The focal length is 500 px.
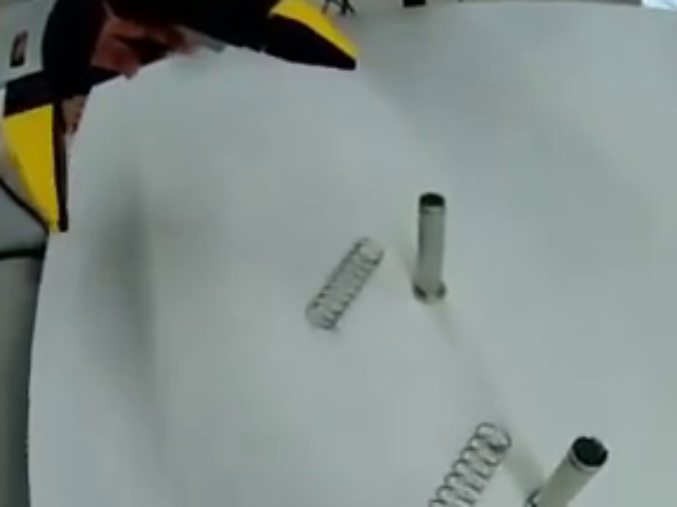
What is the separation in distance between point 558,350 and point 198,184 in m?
0.257

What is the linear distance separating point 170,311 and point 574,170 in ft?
0.895

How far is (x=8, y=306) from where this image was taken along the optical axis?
27.8 centimetres

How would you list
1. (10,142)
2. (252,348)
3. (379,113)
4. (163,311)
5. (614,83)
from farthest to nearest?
(614,83)
(379,113)
(163,311)
(252,348)
(10,142)

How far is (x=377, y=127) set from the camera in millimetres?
370

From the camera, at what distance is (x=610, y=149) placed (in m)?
0.336

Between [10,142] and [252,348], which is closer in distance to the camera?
[10,142]

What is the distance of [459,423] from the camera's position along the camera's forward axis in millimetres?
191

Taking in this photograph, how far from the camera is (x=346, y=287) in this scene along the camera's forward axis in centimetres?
25.3

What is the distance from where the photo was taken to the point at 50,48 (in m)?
0.182

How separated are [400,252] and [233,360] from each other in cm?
10.5

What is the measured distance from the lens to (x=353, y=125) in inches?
14.81

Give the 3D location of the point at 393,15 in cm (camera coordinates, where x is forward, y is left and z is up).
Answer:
(59.7, -6.0, 31.5)

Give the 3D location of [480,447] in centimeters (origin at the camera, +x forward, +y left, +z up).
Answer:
(18.2, -5.6, -7.7)

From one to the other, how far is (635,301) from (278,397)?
18.7 centimetres

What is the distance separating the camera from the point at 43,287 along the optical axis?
11.39 inches

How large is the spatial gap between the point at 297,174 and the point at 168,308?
0.420 feet

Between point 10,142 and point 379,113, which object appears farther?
point 379,113

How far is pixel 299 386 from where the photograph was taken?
21.3cm

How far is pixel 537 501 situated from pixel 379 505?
60 millimetres

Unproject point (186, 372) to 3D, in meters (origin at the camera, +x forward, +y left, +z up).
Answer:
(0.226, 0.074, -0.054)

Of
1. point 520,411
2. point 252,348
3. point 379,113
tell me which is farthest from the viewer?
point 379,113

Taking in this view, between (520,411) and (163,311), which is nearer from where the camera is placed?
(520,411)
